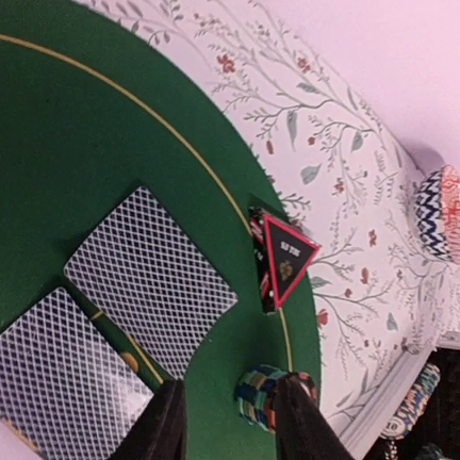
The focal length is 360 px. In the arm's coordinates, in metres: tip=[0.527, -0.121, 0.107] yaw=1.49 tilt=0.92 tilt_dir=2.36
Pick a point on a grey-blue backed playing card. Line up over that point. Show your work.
Grey-blue backed playing card: at (140, 268)
Going straight down, the gripper lands at: (115, 350)
Offset right in the image ≈ 0.014 m
Offset up in the image ≈ 0.040 m
Image right, in the arm's axes = (cos(yaw), sin(yaw)) = (cos(1.49), sin(1.49)) = (0.081, 0.997)
Image up, in the arm's axes = (-sin(yaw), cos(yaw)) = (-0.997, 0.081)
Move = offset right × image right + offset up × image up = 0.014 × (0.081, 0.997) + 0.040 × (-0.997, 0.081) = (-0.039, 0.017) m
Goal = tip + move = (0.527, -0.121) + (-0.039, 0.017) = (0.488, -0.104) m
Distance to move = √((-0.039)² + 0.017²) = 0.043 m
Lined up to begin with (within 0.02 m)? 0.043 ≥ 0.02, so no
